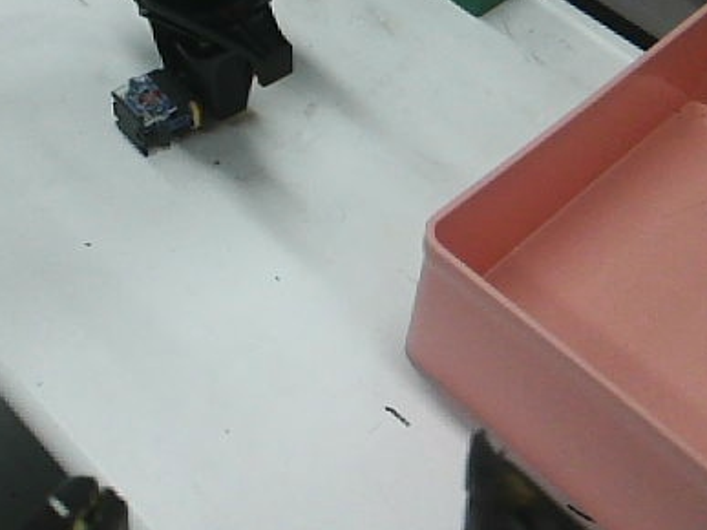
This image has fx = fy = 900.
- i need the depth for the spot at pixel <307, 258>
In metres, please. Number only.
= 0.506
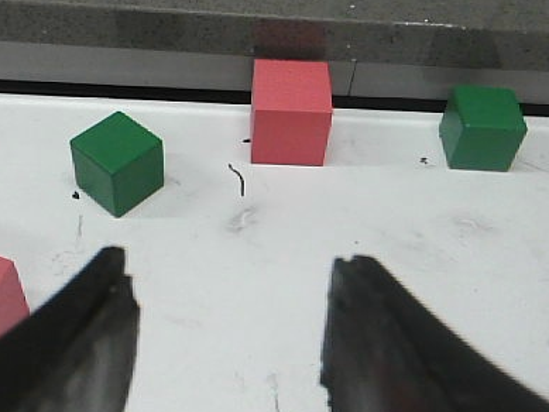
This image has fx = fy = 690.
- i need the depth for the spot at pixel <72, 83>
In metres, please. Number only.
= 0.594
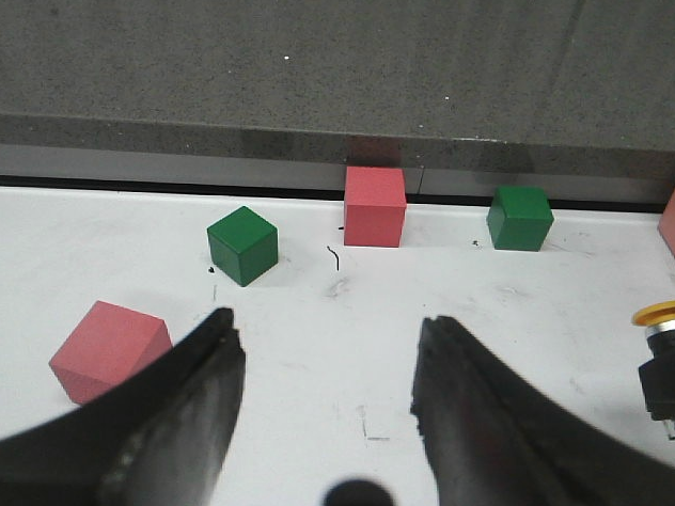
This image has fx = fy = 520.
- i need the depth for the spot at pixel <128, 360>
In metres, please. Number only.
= 0.387
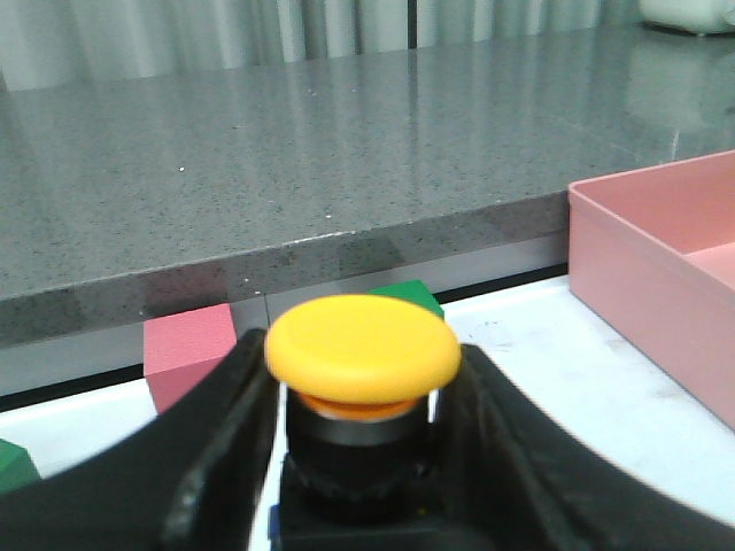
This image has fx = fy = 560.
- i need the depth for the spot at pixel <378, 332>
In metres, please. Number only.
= 0.108
